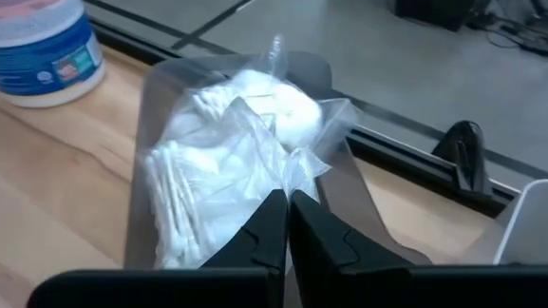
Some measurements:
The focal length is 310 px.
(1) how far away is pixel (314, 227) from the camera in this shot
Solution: 77 mm
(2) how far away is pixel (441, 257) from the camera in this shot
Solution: 232 mm
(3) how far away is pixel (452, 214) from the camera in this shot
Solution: 256 mm
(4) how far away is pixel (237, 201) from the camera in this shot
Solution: 147 mm
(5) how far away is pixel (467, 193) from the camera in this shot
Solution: 244 mm
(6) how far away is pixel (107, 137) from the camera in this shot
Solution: 284 mm
